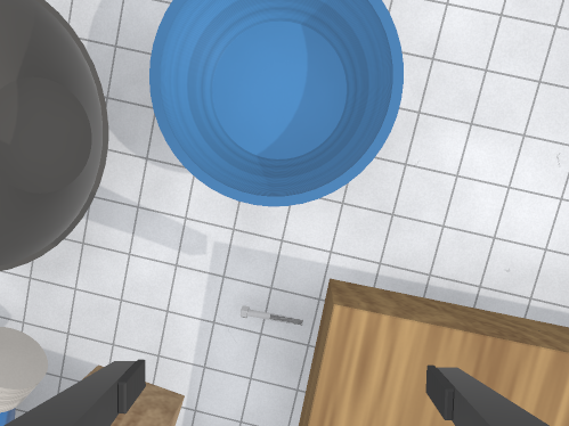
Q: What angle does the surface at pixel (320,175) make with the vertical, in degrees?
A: Approx. 31°
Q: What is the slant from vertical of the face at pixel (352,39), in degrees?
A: Approx. 35°
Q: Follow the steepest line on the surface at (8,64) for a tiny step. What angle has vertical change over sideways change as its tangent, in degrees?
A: Approx. 54°
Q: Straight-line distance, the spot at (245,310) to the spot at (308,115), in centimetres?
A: Approx. 9 centimeters
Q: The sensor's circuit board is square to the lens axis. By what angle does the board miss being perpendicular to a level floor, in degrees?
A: Approx. 83°
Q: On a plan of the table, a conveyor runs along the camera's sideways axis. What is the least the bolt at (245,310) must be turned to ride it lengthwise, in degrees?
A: Approx. 10°
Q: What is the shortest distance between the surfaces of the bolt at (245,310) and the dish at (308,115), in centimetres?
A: Approx. 5 centimeters
